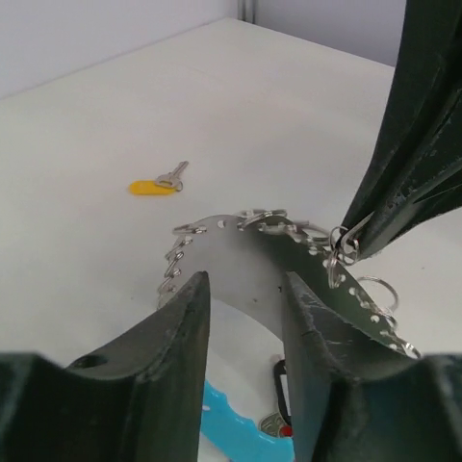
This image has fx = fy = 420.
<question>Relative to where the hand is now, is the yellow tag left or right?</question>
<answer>left</answer>
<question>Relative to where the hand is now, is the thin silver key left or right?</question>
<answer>left</answer>
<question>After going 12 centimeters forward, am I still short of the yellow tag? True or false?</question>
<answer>true</answer>
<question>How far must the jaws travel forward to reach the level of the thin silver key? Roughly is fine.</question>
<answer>23 centimeters</answer>
